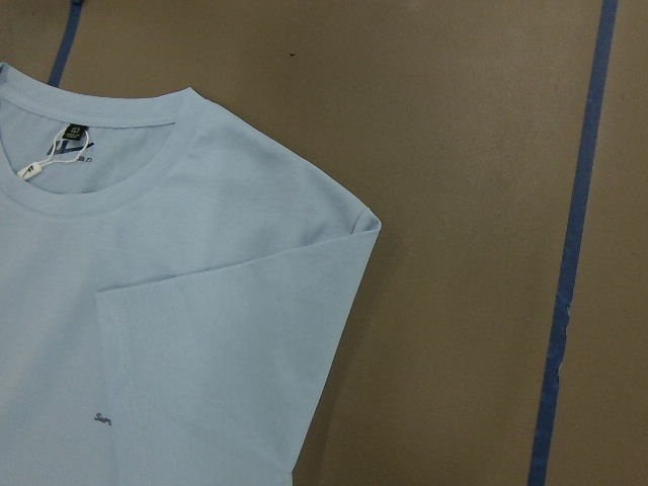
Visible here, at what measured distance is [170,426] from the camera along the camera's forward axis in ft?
1.03

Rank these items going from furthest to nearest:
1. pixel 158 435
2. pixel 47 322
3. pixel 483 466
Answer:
pixel 47 322, pixel 158 435, pixel 483 466

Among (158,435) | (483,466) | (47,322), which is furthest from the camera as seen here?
(47,322)

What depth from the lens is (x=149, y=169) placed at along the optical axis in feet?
1.15

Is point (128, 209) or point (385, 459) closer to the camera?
point (385, 459)

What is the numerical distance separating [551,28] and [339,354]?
0.897ft

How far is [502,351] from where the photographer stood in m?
0.30

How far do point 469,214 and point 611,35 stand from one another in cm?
16.2

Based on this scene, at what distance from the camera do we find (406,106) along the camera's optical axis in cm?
33.5

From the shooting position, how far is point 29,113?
1.209 ft

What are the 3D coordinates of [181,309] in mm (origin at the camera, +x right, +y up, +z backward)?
(-100, -47, -327)

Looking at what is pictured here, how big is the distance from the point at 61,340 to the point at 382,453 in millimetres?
236

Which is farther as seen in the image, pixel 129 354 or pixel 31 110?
pixel 31 110

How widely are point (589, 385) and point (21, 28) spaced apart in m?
0.50

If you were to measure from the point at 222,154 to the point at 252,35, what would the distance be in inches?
3.81

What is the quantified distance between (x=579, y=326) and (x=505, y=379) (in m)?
0.06

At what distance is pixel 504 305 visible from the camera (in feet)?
1.00

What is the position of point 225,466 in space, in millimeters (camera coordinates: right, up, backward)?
(-65, -146, -305)

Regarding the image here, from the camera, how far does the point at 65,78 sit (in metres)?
0.37

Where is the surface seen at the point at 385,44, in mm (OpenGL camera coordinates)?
(44, 145, -345)

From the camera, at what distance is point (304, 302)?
0.32m

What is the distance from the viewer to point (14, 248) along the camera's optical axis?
1.151 ft

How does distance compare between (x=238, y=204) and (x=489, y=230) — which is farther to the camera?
(x=238, y=204)
